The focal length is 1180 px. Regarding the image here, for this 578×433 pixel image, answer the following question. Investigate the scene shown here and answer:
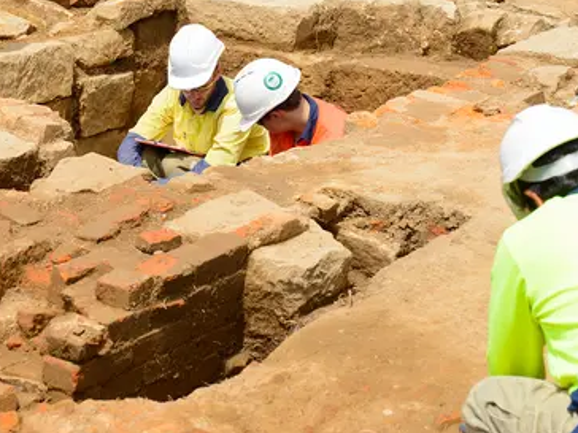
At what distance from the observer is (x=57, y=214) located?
489 cm

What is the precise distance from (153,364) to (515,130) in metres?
1.91

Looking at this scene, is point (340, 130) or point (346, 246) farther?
point (340, 130)

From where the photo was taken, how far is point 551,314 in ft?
8.96

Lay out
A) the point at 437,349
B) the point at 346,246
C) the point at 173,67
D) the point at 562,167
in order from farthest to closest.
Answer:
the point at 173,67 > the point at 346,246 > the point at 437,349 > the point at 562,167

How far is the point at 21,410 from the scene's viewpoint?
3.93 meters

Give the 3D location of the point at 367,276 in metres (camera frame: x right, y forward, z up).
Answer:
(0.35, 5.29, -0.27)

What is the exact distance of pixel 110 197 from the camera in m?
5.08

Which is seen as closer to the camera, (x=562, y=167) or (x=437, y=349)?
(x=562, y=167)

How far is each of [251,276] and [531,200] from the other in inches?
72.7

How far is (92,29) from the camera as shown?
7.63 meters

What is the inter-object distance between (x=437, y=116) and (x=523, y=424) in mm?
3819

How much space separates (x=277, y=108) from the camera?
19.7 feet

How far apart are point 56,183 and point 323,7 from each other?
11.6ft

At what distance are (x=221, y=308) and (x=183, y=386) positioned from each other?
33 centimetres

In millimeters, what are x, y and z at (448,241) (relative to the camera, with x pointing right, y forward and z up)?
(661, 4912, -105)

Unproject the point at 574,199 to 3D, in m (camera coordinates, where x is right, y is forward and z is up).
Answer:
(0.67, 2.79, 0.04)

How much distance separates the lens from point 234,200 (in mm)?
4973

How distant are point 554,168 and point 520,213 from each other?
0.22 m

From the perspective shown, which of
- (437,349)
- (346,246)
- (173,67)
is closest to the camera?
(437,349)

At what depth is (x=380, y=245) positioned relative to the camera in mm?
5166

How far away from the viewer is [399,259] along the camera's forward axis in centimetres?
493
